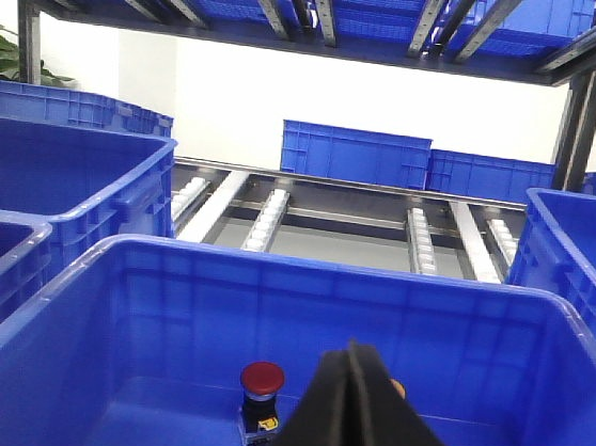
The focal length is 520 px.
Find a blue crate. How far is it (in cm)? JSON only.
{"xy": [126, 184], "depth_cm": 61.4}
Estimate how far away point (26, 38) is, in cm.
188.5
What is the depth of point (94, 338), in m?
0.464
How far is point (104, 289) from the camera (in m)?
0.471
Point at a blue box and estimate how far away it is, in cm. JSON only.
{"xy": [60, 106], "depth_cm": 148.7}
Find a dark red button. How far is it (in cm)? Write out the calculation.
Location: (262, 378)
Endpoints: (240, 378), (283, 378)
Size in pixels = 283 - 240 = 43 px
True size: about 3.7 cm
Depth = focal length * true size / size in pixels = 520 * 3.7 / 43 = 44.7 cm
